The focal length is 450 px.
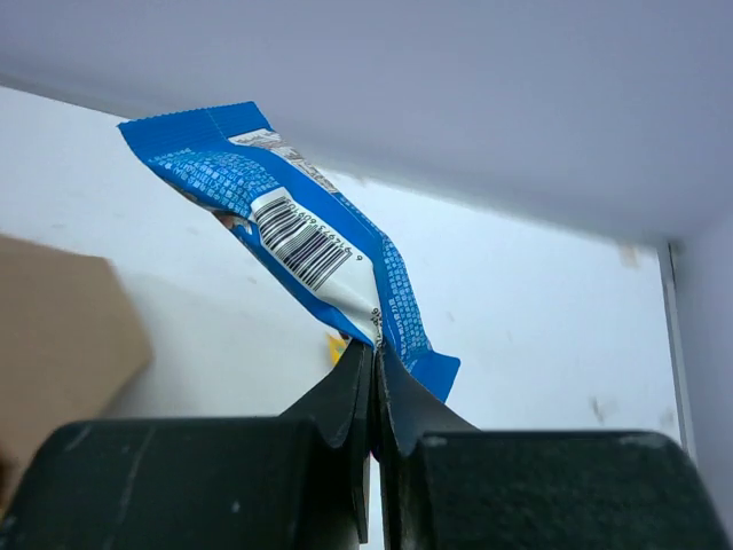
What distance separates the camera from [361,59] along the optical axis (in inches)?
21.43

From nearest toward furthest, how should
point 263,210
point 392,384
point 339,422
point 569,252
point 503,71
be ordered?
point 339,422 → point 392,384 → point 263,210 → point 503,71 → point 569,252

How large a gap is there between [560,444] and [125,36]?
2.467 ft

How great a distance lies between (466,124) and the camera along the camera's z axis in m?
0.582

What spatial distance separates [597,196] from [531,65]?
21.9cm

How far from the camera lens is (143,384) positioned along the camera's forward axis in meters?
0.480

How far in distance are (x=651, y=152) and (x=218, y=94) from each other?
0.583m

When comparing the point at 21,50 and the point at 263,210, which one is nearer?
the point at 263,210

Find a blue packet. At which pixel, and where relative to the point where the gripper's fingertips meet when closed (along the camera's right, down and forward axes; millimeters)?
[297,225], offset (-24, -36, -2)

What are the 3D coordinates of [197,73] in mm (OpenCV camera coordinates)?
(-249, -291, 623)

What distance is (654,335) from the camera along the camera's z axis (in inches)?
23.71

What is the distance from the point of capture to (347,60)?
1.805 feet

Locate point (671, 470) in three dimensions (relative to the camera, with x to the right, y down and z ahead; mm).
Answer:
(21, 13, 32)

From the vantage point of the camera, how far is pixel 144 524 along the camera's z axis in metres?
0.030

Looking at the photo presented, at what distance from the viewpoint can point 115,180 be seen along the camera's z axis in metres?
0.614

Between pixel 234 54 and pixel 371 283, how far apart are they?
1.832 feet

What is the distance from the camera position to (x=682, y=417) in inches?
21.72

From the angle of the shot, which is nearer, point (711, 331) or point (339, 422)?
point (339, 422)
